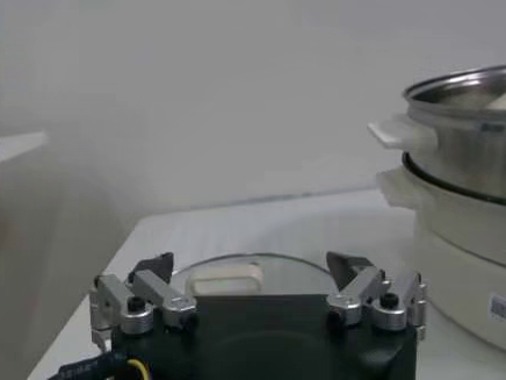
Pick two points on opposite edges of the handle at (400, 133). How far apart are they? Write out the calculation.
Actual span ≈ 5.6 cm
Opposite edges: (373, 133), (435, 133)
Span in the image = 435 − 373 = 62 px
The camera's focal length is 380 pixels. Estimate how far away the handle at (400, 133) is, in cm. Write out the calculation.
Depth = focal length × actual span ÷ span in the image = 380 × 5.6 ÷ 62 = 34.3 cm
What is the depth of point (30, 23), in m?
0.691
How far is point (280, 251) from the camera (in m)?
0.556
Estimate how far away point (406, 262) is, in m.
0.483
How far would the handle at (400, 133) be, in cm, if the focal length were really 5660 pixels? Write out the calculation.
Depth = focal length × actual span ÷ span in the image = 5660 × 5.6 ÷ 62 = 511.2 cm
